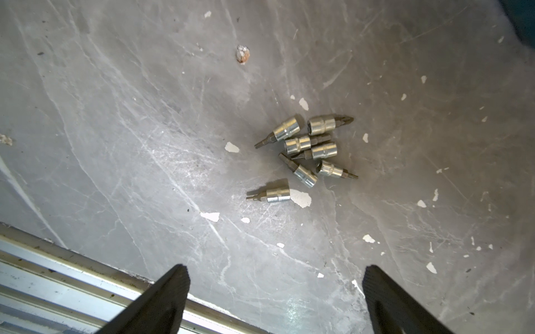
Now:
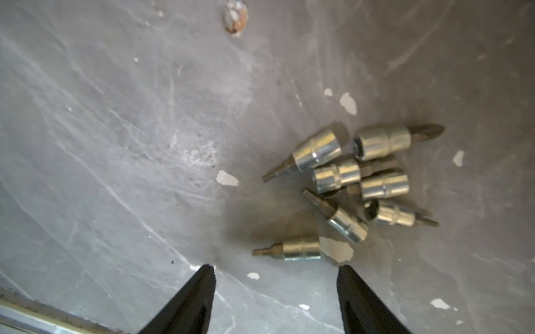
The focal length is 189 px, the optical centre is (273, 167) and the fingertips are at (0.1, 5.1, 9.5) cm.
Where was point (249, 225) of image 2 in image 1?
[244, 180]
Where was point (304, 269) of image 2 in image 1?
[280, 213]
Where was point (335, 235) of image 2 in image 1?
[299, 187]
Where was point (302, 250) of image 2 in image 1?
[278, 194]
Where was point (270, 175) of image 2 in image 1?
[259, 143]
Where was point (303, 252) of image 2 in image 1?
[279, 195]
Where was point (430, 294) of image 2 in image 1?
[361, 231]
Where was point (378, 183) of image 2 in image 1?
[321, 149]
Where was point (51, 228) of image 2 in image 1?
[99, 184]
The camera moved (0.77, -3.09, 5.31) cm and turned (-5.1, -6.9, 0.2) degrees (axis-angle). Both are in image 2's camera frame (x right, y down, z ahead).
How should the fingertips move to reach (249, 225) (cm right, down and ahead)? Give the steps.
Match in image 1: (244, 180)
Lens distortion: small
With the camera's turn undone = (244, 180) rotated by (5.1, 6.9, -0.2) degrees = (267, 163)
Parallax in y = 163 − 225 = -62 px
Pixels from centre = 163 − 167 = -4 px
Depth = (focal length × move down − pixels from centre × move ahead) ÷ parallax = (189 × (-3.09) − (-4) × 5.31) ÷ (-62) = (-584.01 − (-21.24)) ÷ (-62) = -562.77 ÷ (-62) = 9.1 cm
Right of the camera ≈ -1.2 cm
Down from the camera ≈ 2.6 cm
From the fingertips = (right, down, depth) − fingertips = (-1.2, 2.6, 9.1) − (0.1, 5.1, 9.5) = (-1.3, -2.5, -0.4) cm
Between the fingers? no
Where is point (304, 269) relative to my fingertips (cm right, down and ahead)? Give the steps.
Match in image 1: (280, 213)
Lens distortion: small
With the camera's turn undone = (280, 213) rotated by (5.1, 6.9, -0.2) degrees = (303, 196)
Parallax in y = 196 − 269 = -73 px
Pixels from centre = 196 − 167 = 29 px
Depth = (focal length × move down − pixels from centre × move ahead) ÷ parallax = (189 × (-3.09) − 29 × 5.31) ÷ (-73) = (-584.01 − 153.99) ÷ (-73) = -738 ÷ (-73) = 10.1 cm
Right of the camera ≈ 1.6 cm
Down from the camera ≈ 5.1 cm
From the fingertips = (right, down, depth) − fingertips = (1.6, 5.1, 10.1) − (0.1, 5.1, 9.5) = (1.5, 0.0, 0.6) cm
Between the fingers? maybe
